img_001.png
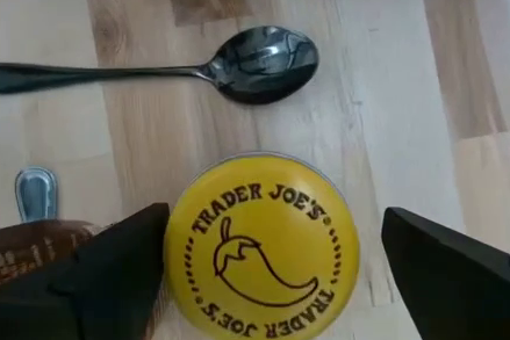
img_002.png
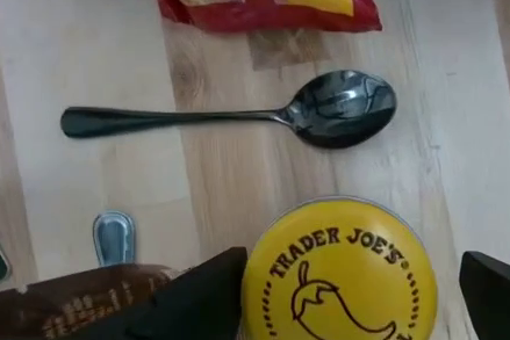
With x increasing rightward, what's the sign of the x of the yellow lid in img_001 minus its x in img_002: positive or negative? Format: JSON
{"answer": "negative"}

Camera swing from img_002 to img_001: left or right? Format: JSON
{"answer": "right"}

